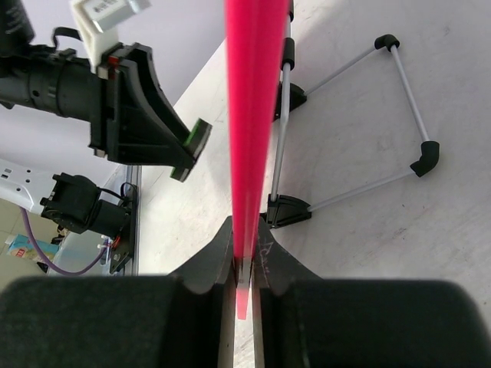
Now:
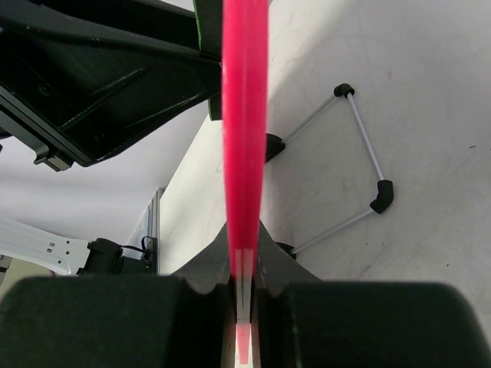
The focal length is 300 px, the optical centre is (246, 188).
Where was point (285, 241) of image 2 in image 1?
[300, 197]
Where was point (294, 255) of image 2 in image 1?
[310, 213]
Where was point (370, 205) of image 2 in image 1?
[411, 166]
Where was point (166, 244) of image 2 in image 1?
[149, 193]
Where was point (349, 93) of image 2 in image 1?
[393, 46]
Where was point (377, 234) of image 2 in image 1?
[416, 196]
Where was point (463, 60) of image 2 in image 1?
out of view
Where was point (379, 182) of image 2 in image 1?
[423, 143]
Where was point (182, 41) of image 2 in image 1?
out of view
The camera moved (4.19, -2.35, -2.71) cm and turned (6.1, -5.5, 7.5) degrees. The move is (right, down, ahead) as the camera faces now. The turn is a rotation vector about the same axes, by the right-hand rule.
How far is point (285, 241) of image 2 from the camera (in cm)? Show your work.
Match in image 1: (300, 197)
Lens distortion: small
With the camera's turn undone = (300, 197) rotated by (-6.1, 5.5, -7.5) degrees = (334, 220)
Parallax in x = 334 - 285 = 49 px
Pixels from centre = 334 - 246 = 88 px
Depth = (focal length * move right - pixels from centre * move ahead) / parallax = (300 * 4.19 - 88 * (-2.71)) / 49 = (1257 - (-238.48)) / 49 = 1495.48 / 49 = 30.5 cm
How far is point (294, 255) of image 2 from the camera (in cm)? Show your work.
Match in image 1: (310, 213)
Lens distortion: small
With the camera's turn undone = (310, 213) rotated by (-6.1, 5.5, -7.5) degrees = (347, 236)
Parallax in x = 347 - 294 = 53 px
Pixels from centre = 347 - 246 = 101 px
Depth = (focal length * move right - pixels from centre * move ahead) / parallax = (300 * 4.19 - 101 * (-2.71)) / 53 = (1257 - (-273.71)) / 53 = 1530.71 / 53 = 28.9 cm
